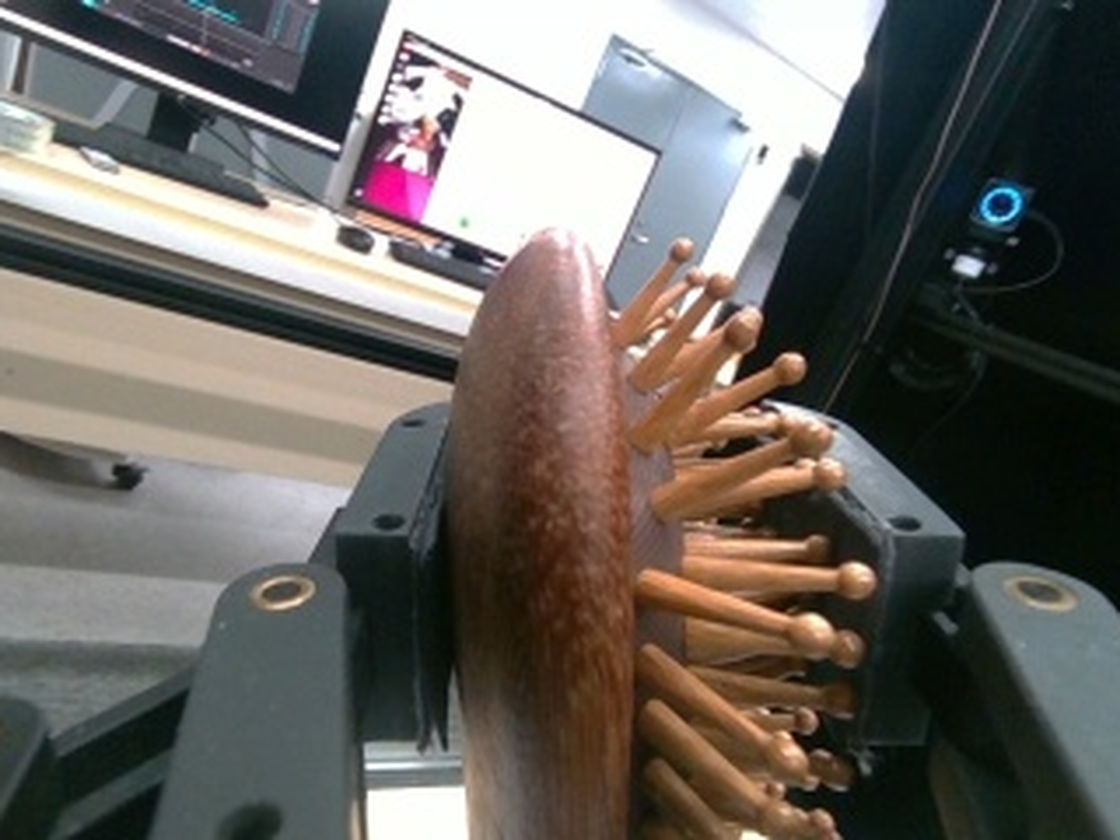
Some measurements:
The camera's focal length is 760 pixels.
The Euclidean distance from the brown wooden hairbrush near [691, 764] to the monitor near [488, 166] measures 163.0cm.
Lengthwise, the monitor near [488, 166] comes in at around 61.1cm.
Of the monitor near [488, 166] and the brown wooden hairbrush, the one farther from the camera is the monitor.
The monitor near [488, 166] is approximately 36.8cm in width.
